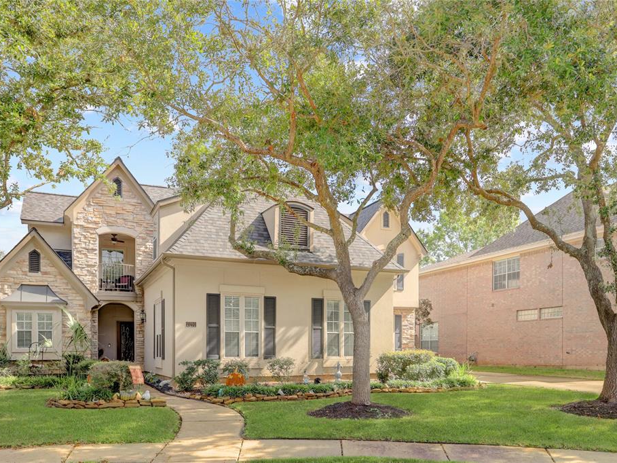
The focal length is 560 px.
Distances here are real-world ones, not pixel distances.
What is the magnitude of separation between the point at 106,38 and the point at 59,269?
39.6ft

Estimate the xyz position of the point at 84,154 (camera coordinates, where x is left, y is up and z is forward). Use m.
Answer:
(4.43, 1.52, 11.19)

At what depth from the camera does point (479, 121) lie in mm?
10647

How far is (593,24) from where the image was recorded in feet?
31.7

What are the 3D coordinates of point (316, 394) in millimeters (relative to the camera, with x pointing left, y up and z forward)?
(-196, -3908, 13483)

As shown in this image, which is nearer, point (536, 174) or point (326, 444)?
point (326, 444)

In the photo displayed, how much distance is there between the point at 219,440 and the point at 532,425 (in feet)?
17.9

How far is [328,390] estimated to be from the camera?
46.1 ft

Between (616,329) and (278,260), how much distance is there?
7.52 metres

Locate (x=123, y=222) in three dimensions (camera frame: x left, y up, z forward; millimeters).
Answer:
(7369, 364, 22502)

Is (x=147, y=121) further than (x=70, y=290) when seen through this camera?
No

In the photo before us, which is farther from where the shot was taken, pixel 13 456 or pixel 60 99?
pixel 60 99

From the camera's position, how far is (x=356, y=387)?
37.6 feet

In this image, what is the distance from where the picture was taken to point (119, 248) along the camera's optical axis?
24.2m

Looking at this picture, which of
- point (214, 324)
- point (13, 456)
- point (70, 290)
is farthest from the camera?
point (70, 290)

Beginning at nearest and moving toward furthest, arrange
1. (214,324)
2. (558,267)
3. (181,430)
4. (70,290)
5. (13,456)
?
1. (13,456)
2. (181,430)
3. (214,324)
4. (70,290)
5. (558,267)

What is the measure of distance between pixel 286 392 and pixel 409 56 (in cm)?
820

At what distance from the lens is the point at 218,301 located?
1633cm

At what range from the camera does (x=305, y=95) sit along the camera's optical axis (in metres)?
10.4

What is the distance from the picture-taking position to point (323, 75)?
1121 cm

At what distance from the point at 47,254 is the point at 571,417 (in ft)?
54.6

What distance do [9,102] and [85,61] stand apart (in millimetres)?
1432

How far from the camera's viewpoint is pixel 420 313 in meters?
32.3
